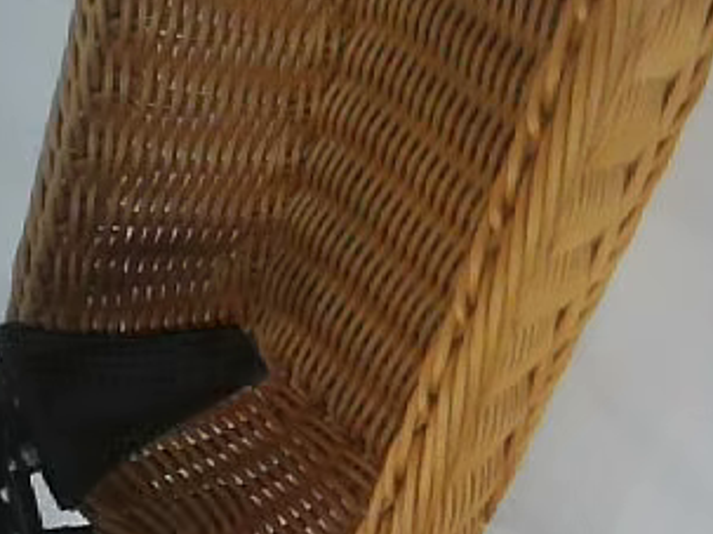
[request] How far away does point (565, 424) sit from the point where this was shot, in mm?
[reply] 343 millimetres
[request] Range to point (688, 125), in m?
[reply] 0.313 metres
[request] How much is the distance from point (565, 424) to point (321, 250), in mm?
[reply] 112 millimetres
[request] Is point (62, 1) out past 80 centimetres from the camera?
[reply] No
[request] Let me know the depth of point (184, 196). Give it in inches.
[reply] 16.3 inches
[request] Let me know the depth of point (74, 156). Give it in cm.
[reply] 39.8 centimetres
